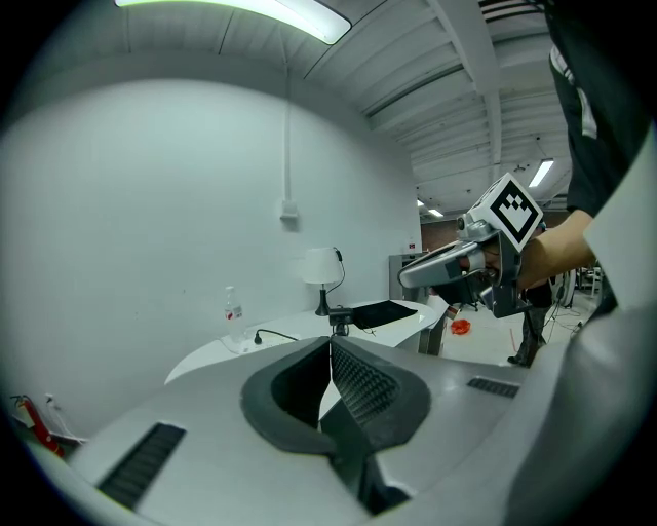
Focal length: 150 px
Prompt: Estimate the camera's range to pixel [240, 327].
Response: Roughly 54.3 centimeters.

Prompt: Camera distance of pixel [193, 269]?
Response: About 54.1 centimeters.

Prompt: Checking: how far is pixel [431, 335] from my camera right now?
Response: It's 161.5 centimeters away.

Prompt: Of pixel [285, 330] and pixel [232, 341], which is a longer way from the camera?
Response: Pixel [285, 330] is farther.

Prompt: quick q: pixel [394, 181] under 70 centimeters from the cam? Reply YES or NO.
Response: NO

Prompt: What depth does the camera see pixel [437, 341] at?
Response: 157.6 centimeters, roughly.

